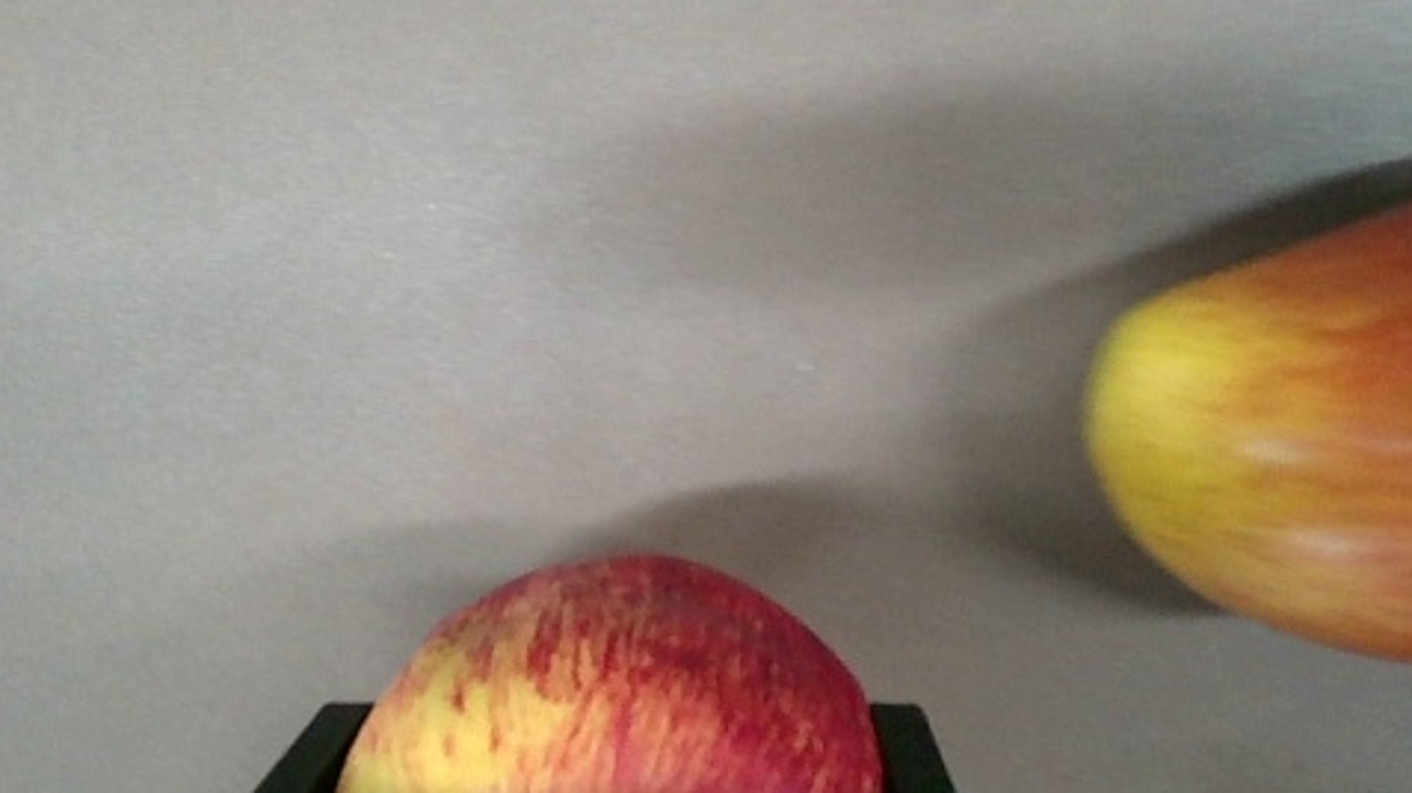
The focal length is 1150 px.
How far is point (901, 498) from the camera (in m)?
0.193
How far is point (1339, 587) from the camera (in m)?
0.142
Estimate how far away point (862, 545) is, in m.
0.194
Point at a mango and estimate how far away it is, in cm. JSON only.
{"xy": [1392, 436], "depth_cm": 13.6}
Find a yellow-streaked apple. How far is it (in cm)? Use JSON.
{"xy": [608, 776], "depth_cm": 11.9}
